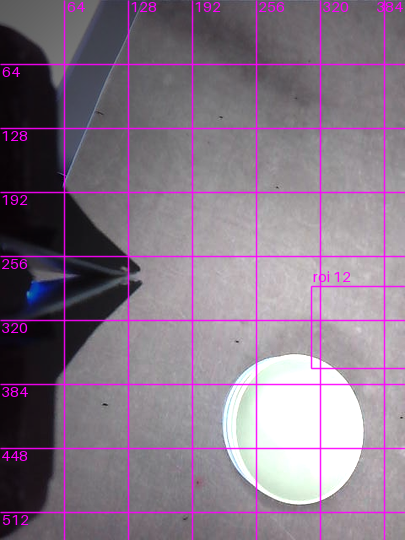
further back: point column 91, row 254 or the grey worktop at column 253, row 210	The grey worktop at column 253, row 210.
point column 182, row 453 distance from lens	42.0 centimetres.
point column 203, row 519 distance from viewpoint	41.1 centimetres.
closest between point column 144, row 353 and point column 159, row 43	Point column 144, row 353.
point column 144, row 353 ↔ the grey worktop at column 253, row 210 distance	22.9 centimetres.
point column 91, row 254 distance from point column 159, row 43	52.0 centimetres.
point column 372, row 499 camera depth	45.9 centimetres.
